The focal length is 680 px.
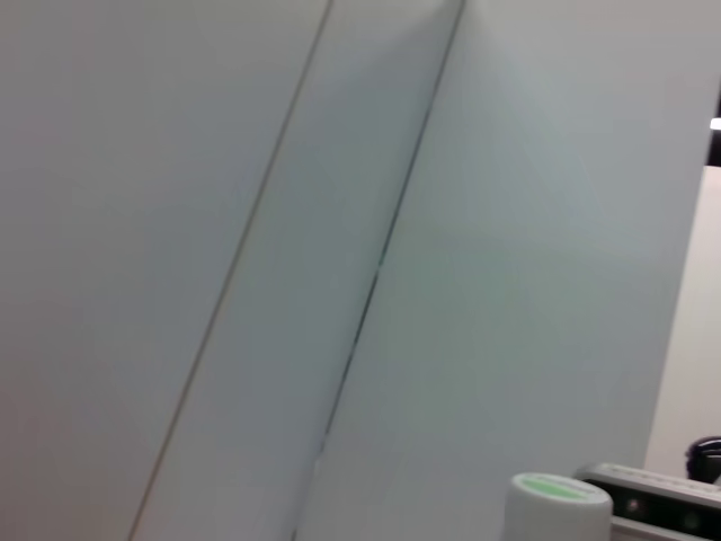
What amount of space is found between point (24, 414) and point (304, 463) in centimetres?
49.9

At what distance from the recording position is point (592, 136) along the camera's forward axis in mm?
956

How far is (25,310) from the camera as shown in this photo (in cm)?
42.1

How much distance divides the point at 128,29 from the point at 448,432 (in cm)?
63.4

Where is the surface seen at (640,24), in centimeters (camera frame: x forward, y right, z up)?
(98.8, 40.9, 35.5)

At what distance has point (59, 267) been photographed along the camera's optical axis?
1.432 ft

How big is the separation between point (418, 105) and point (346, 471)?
52.4cm

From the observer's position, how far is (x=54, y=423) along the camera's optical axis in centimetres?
45.9

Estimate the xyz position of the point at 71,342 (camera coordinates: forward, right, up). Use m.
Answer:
(0.457, -0.186, -0.046)

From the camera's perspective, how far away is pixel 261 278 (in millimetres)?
658

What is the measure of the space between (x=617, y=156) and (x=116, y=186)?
27.87 inches

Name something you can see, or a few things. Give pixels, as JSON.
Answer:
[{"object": "bottle cap", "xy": [559, 507]}]

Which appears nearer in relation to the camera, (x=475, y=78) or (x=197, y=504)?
(x=197, y=504)

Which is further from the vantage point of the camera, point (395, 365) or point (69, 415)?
point (395, 365)

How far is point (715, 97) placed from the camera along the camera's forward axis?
927mm

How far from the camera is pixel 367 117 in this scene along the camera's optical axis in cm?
82.2

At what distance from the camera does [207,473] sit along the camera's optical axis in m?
0.65

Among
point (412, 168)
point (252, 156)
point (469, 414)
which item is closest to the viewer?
point (252, 156)
